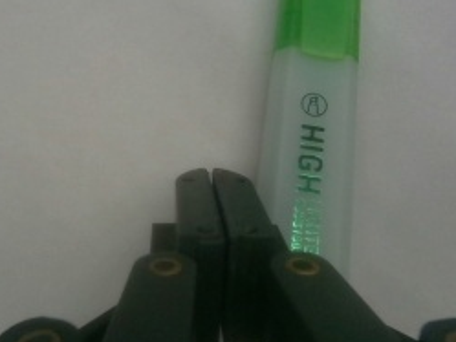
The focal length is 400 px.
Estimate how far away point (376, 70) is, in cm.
13.0
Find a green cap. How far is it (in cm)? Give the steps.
Pixel: (317, 22)
Edges: (280, 3), (359, 7)
Size in pixels = sqrt((359 - 280)^2 + (7 - 3)^2) = 79 px
Physical size ≈ 2.2 cm
Depth = focal length * physical size / size in pixels = 400 * 2.2 / 79 = 11.1 cm
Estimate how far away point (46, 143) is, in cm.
12.5
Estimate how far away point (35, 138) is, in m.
0.13
